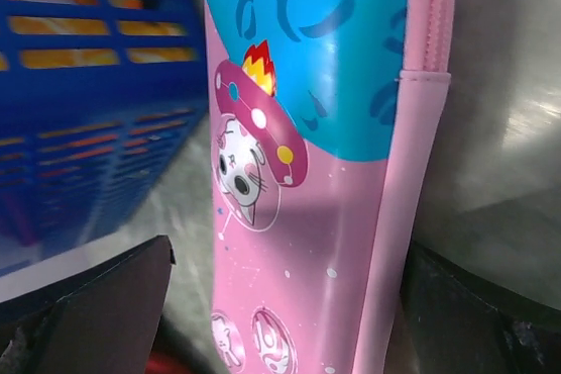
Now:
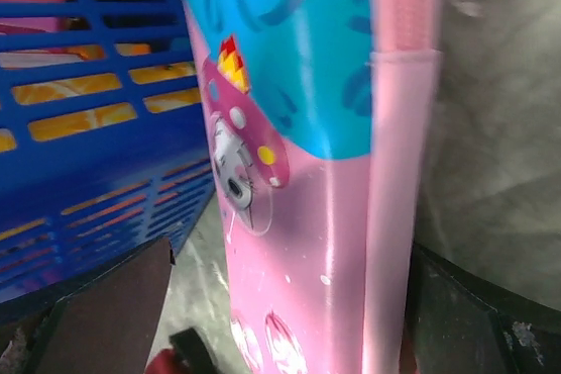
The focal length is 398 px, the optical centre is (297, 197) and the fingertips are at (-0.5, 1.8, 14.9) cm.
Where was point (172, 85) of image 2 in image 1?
[155, 41]
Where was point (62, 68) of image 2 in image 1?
[55, 7]
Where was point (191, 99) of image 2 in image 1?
[170, 57]
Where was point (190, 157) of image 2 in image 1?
[163, 108]
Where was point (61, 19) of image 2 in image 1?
out of view
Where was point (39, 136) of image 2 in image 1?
[29, 64]
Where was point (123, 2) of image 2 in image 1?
out of view
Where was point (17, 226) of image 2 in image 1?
out of view
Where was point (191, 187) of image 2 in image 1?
[161, 137]
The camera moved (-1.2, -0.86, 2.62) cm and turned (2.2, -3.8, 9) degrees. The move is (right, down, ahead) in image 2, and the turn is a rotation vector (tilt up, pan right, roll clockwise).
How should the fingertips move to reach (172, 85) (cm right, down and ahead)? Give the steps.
In image 1: (155, 41)
Lens distortion: small
Without the rotation = (155, 41) rotated by (-2.2, 3.8, -9) degrees = (165, 83)
Parallax in x = 165 − 172 = -7 px, too small to triangulate
Depth by eye ≈ 17.2 cm
Right of the camera = (x − centre x) × depth / focal length = (172 − 297) × 17.2 / 398 = -5.4 cm
Down from the camera = (y − centre y) × depth / focal length = (85 − 197) × 17.2 / 398 = -4.8 cm
Offset = (right, down, depth) − fingertips = (-5.4, -4.8, 17.2) − (-0.5, 1.8, 14.9) = (-4.9, -6.6, 2.3) cm
Would closing now pinch that exact spot? no
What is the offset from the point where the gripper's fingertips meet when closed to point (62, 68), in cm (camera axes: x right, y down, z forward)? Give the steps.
In image 1: (55, 7)
Lens distortion: small
Without the rotation = (55, 7) rotated by (-2.2, 3.8, -9) degrees = (69, 68)
Parallax in x = 69 − 62 = 7 px, too small to triangulate
Depth by eye ≈ 14.9 cm
Right of the camera ≈ -9.0 cm
Down from the camera ≈ -4.9 cm
Offset = (right, down, depth) − fingertips = (-9.0, -4.9, 14.9) − (-0.5, 1.8, 14.9) = (-8.5, -6.7, 0.0) cm
Would closing now pinch that exact spot? no
